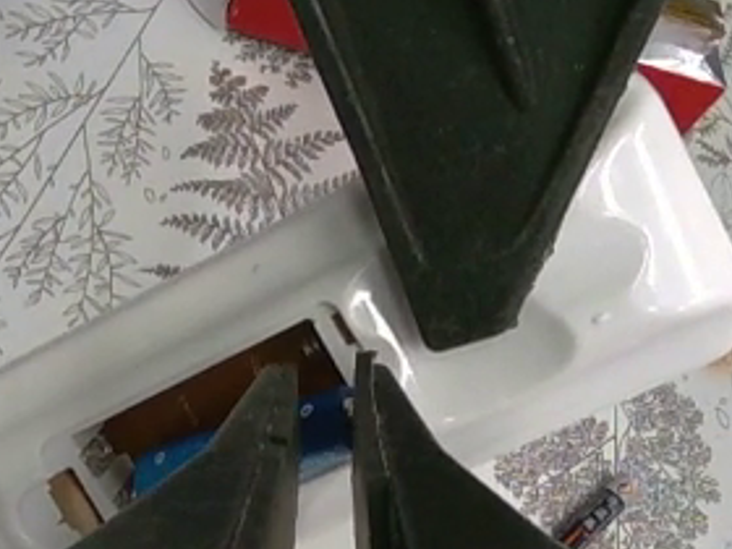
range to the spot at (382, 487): 3.9 inches.
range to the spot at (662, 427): 15.0 inches.
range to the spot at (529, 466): 14.0 inches.
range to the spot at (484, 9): 5.1 inches.
